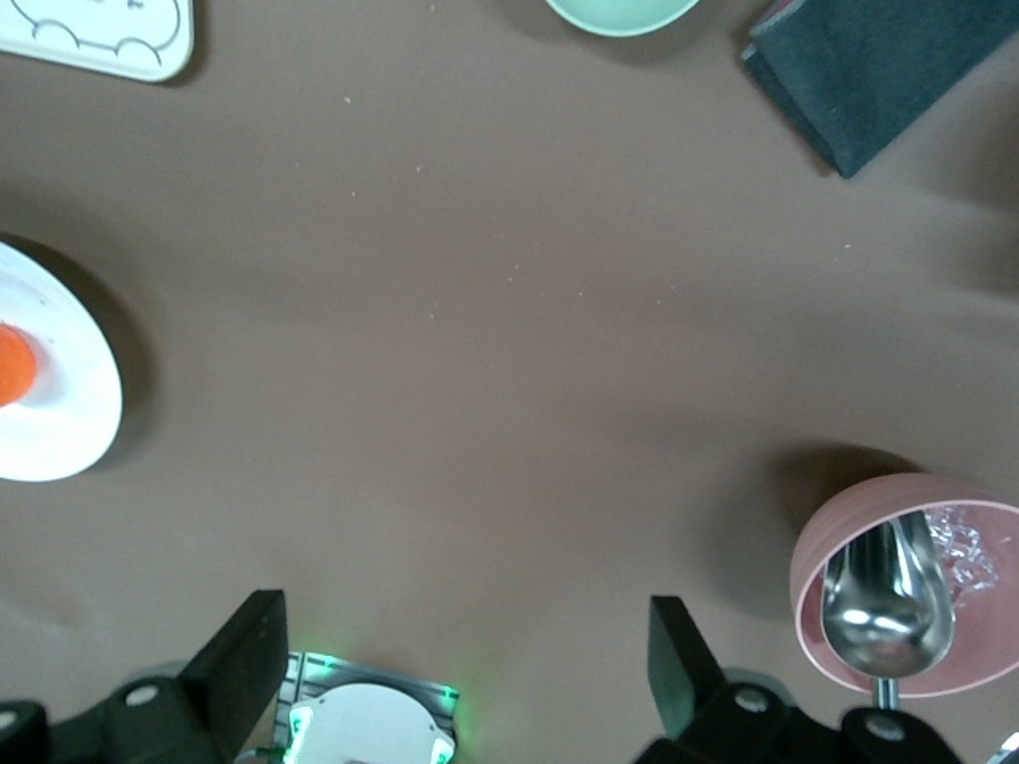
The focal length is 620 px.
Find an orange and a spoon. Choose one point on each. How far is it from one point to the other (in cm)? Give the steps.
Orange: at (13, 365), depth ≈ 49.8 cm
Spoon: at (908, 580), depth ≈ 49.7 cm
Difference in the image plane ≈ 75.0 cm
Depth difference = 49.8 - 49.7 = 0.1 cm
Total distance = √(difference in the image plane² + depth difference²) = √(75.0² + 0.1²) = 75.0 cm
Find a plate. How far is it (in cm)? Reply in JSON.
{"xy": [64, 413], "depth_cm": 53.7}
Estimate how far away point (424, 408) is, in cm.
52.6
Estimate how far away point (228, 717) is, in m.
0.119
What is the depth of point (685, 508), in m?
0.552
